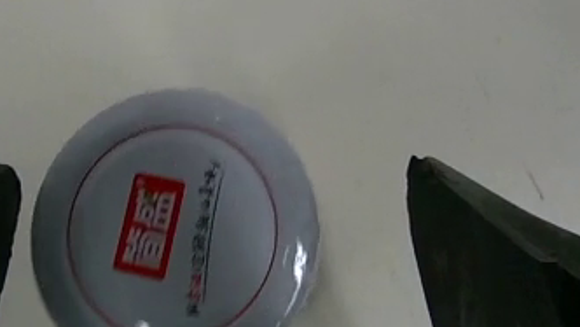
How far should you strafe to line up with the white-lidded jar at (177,233)?
Answer: 0.7 centimeters left
